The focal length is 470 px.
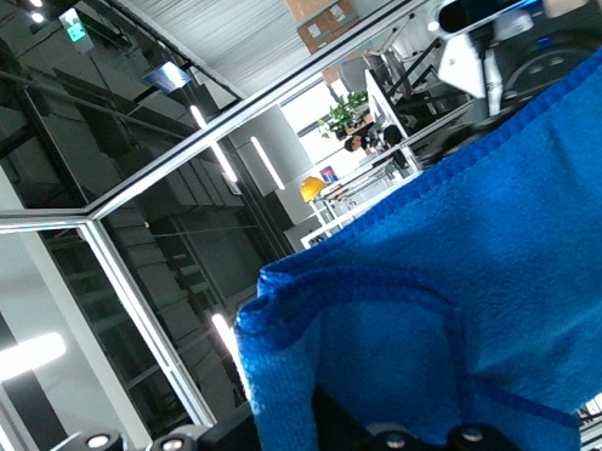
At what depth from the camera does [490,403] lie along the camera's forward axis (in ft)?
0.468

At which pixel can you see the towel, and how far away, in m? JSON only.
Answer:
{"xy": [506, 266], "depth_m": 0.144}

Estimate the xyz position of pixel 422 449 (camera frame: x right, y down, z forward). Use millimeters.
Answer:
(26, 48, 99)

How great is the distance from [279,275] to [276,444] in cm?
4.3

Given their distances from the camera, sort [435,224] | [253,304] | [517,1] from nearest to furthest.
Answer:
[253,304] < [435,224] < [517,1]

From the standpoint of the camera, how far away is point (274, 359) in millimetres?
112

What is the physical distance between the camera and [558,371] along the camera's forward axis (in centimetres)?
15.3

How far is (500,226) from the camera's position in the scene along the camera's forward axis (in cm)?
14.3

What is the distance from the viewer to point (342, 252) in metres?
0.141

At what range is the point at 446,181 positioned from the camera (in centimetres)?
14.1

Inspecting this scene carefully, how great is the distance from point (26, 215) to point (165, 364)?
0.538 m

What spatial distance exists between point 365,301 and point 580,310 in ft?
0.242

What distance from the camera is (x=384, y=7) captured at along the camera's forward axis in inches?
46.22

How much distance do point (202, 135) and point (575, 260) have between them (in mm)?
1202

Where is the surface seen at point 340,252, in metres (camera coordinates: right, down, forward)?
(0.012, 0.008, 0.141)

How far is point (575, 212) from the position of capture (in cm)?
14.4

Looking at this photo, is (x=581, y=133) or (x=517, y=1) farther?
(x=517, y=1)

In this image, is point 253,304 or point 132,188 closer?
point 253,304
